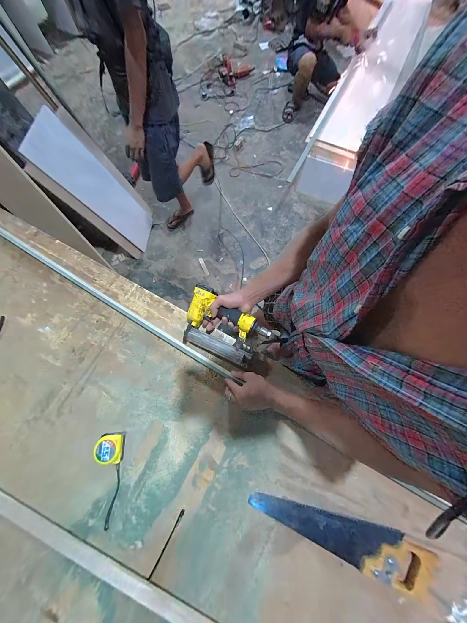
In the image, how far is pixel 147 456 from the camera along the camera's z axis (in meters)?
0.526

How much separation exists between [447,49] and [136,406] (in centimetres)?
76.0

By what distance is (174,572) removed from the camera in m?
0.456

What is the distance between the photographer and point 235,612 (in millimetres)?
438

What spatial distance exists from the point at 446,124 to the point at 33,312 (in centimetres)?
94.1

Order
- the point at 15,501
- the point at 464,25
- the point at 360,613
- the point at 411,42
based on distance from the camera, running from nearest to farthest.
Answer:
the point at 464,25
the point at 360,613
the point at 15,501
the point at 411,42

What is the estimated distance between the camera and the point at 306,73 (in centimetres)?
169.3

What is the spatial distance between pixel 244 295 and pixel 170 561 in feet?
2.120

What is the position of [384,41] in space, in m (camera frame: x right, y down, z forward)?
(1.153, -2.059, 1.527)

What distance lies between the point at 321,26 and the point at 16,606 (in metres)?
3.195

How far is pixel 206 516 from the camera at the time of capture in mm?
494

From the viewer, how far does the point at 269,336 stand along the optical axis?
0.528 m

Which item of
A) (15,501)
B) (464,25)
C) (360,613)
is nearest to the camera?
(464,25)

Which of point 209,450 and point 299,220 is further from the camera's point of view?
point 299,220

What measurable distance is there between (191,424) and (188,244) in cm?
144.0

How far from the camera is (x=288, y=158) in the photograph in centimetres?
185.3

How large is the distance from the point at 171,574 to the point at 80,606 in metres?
0.197

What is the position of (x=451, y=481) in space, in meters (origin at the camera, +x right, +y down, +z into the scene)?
(0.198, 0.154, 0.182)

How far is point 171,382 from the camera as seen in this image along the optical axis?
579 mm

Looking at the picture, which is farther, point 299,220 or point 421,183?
point 299,220

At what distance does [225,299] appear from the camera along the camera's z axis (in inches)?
21.16

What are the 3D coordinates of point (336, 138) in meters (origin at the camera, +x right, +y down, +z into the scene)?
(0.767, -1.281, 1.488)
